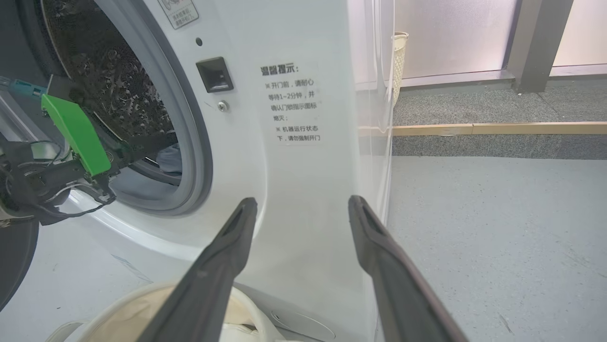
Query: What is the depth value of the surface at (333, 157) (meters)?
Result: The surface at (333, 157) sits about 0.154 m away.
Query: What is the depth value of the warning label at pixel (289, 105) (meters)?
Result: The warning label at pixel (289, 105) sits about 0.140 m away.
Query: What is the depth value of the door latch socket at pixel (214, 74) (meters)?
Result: The door latch socket at pixel (214, 74) sits about 0.166 m away.
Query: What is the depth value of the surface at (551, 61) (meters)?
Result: The surface at (551, 61) sits about 0.736 m away.
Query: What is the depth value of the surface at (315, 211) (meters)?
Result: The surface at (315, 211) sits about 0.191 m away.
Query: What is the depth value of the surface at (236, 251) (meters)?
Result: The surface at (236, 251) sits about 0.080 m away.
